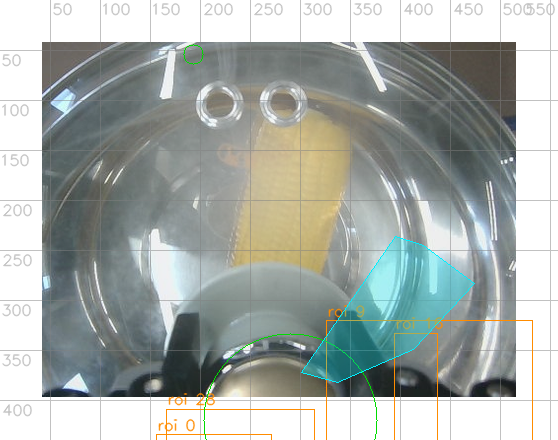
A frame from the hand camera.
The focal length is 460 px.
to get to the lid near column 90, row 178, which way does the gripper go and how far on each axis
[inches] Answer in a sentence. The fingertips will meet the lid near column 90, row 178 after a gripper-frame move of 3.1 inches to the left, 1.9 inches up and 2.3 inches forward.
